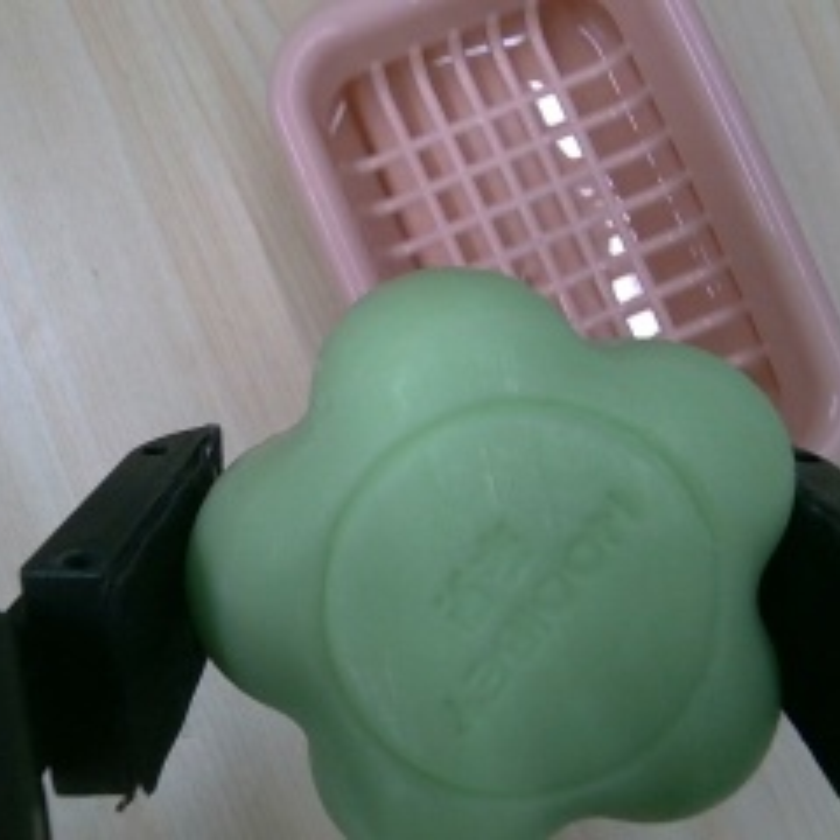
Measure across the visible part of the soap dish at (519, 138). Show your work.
True size: about 10.2 cm
Edges: (278, 71), (804, 243)
Size in pixels = sqrt((804 - 278)^2 + (243 - 71)^2) = 553 px
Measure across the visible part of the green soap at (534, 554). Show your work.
True size: about 5.8 cm
Edges: (190, 554), (768, 554)
Size in pixels = 768 - 190 = 578 px
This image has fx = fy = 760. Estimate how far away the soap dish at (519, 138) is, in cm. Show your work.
Distance from the camera = focal length * true size / size in pixels = 760 * 10.2 / 553 = 14.0 cm
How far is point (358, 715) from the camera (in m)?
0.069
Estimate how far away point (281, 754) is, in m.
0.172
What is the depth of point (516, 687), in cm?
6.8
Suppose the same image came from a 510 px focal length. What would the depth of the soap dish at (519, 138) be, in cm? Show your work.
Distance from the camera = focal length * true size / size in pixels = 510 * 10.2 / 553 = 9.4 cm
